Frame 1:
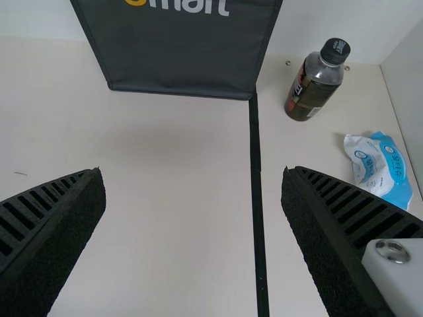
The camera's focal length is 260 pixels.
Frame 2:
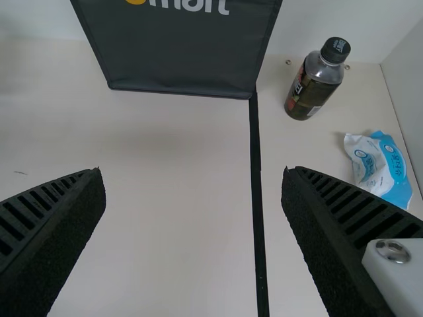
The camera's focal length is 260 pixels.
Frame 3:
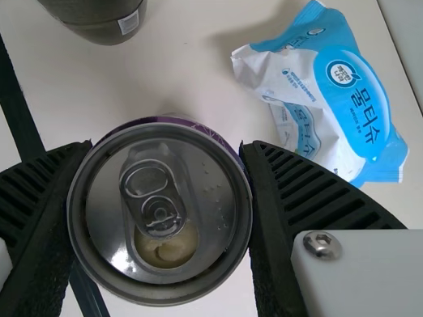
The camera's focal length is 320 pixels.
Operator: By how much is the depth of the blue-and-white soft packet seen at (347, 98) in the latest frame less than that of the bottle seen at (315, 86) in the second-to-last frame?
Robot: 23.5 cm.
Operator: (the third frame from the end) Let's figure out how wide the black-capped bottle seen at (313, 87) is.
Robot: 6.9 cm.
